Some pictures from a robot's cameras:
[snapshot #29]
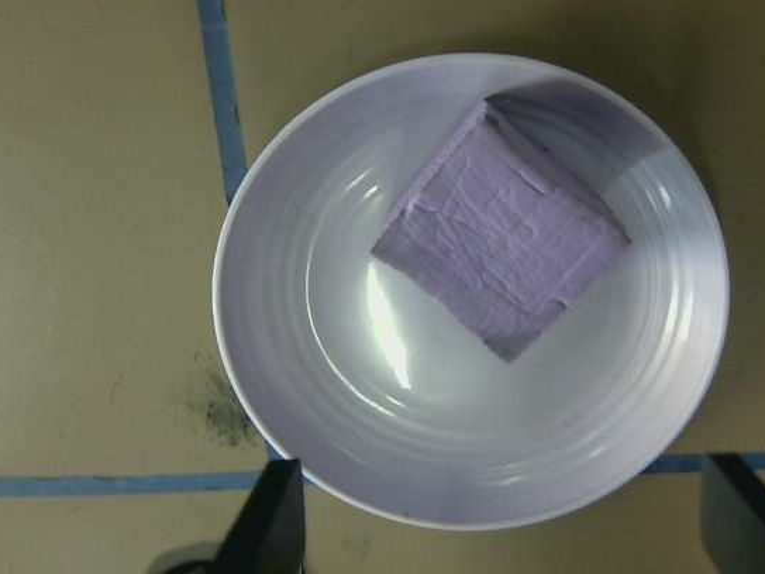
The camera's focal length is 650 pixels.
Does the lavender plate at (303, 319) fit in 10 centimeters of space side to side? nope
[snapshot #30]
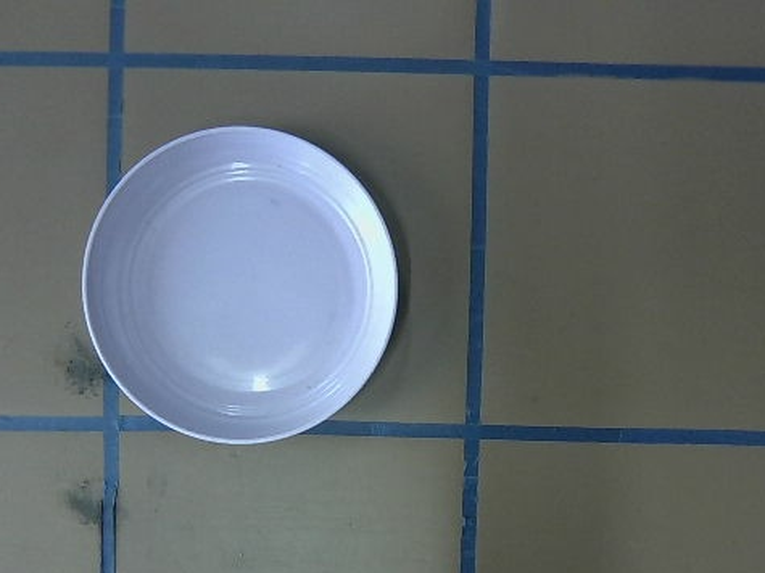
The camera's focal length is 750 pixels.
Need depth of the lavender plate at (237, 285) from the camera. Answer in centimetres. 48.9 centimeters
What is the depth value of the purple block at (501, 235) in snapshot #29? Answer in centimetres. 21.4 centimeters
